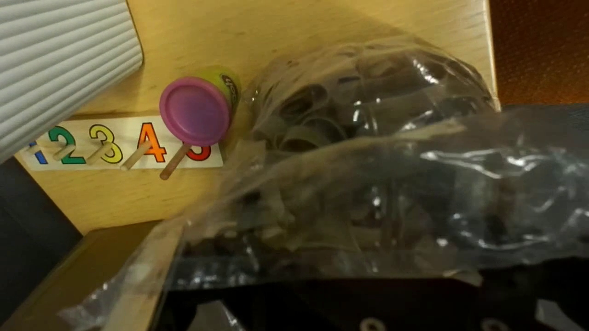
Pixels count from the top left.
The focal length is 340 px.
Query: Who is nearer to the camera, the point at (x=216, y=91) or the point at (x=124, y=225)?
Result: The point at (x=216, y=91)
Query: Who's farther from the camera here, the point at (x=29, y=171) or the point at (x=191, y=82)?
Result: The point at (x=29, y=171)
Query: Check: the point at (x=127, y=91) nearer than 70 centimetres to camera? (yes/no)
Result: Yes
